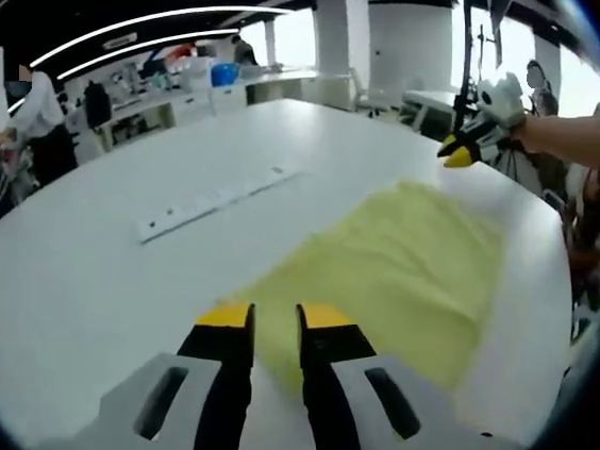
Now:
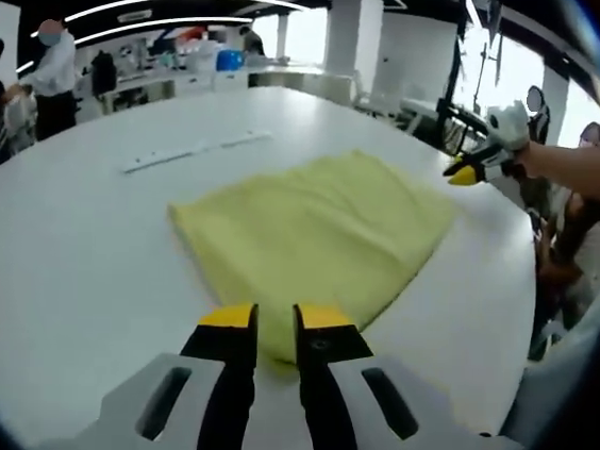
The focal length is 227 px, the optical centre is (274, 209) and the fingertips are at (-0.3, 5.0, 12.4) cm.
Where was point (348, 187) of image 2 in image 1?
[408, 235]
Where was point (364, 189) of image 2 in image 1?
[424, 234]
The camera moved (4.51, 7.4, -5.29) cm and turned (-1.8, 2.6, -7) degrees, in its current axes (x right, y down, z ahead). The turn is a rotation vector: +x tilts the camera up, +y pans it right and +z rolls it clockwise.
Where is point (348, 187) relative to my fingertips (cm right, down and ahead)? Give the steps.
Same point in image 1: (408, 235)
Lens distortion: too large to triangulate
Estimated depth ≈ 29.6 cm
Right of the camera ≈ 10.1 cm
Down from the camera ≈ -3.0 cm
From the fingertips = (right, down, depth) − fingertips = (10.1, -3.0, 29.6) − (-0.3, 5.0, 12.4) = (10.4, -8.0, 17.2) cm
Is that point where the fingertips would close? no
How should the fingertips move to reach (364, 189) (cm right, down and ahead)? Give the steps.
Same point in image 1: (424, 234)
Lens distortion: too large to triangulate
Estimated depth ≈ 29.5 cm
Right of the camera ≈ 12.5 cm
Down from the camera ≈ -2.7 cm
From the fingertips = (right, down, depth) − fingertips = (12.5, -2.7, 29.5) − (-0.3, 5.0, 12.4) = (12.8, -7.7, 17.1) cm
Is that point where the fingertips would close? no
